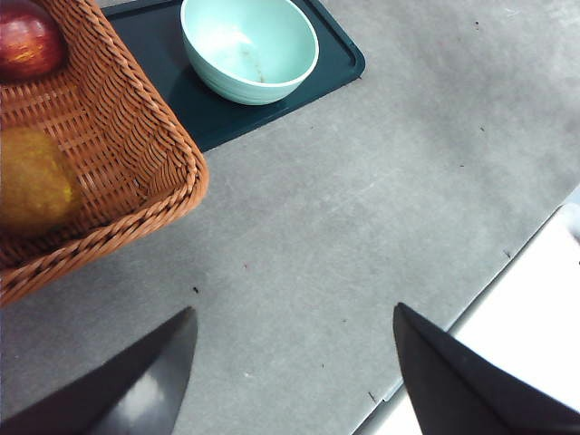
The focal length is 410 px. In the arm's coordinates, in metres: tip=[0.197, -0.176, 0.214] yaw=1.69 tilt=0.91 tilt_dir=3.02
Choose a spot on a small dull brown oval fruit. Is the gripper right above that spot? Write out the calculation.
Small dull brown oval fruit: at (32, 180)
Going straight down, the gripper lands at: (216, 392)
Gap right in the picture: about -0.127 m
Gap up in the picture: about 0.104 m
Picture right, in the arm's axes = (cos(yaw), sin(yaw)) = (cos(1.69), sin(1.69)) = (-0.119, 0.993)
Picture up, in the arm's axes = (-sin(yaw), cos(yaw)) = (-0.993, -0.119)
Move = gap right * picture right + gap up * picture up = -0.127 * (-0.119, 0.993) + 0.104 * (-0.993, -0.119) = (-0.088, -0.138) m
New position = tip + move = (0.197, -0.176) + (-0.088, -0.138) = (0.109, -0.314) m
Length of the move = sqrt((-0.088)^2 + (-0.138)^2) = 0.164 m
Lined up (within 0.02 m)? 0.164 >= 0.02, so no
